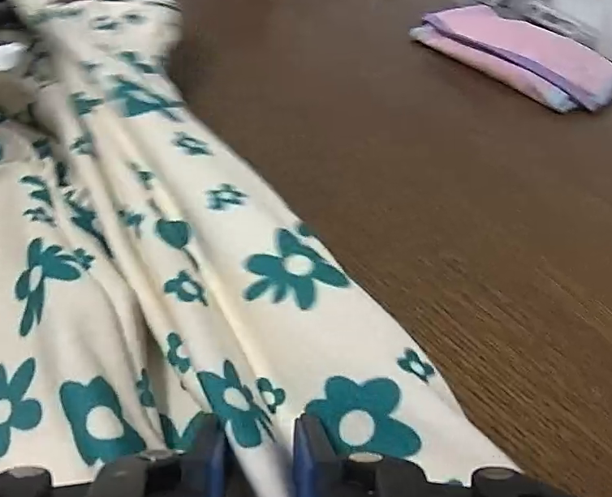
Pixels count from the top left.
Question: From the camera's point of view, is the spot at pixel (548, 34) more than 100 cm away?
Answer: no

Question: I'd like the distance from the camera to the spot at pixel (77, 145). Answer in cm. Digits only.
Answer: 23.8

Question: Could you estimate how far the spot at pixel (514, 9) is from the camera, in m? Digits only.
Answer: 0.594

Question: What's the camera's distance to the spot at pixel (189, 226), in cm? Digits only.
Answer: 21.4

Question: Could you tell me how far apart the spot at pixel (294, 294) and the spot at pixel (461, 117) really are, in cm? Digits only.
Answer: 22.7

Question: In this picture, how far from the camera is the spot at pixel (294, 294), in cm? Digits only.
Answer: 19.3

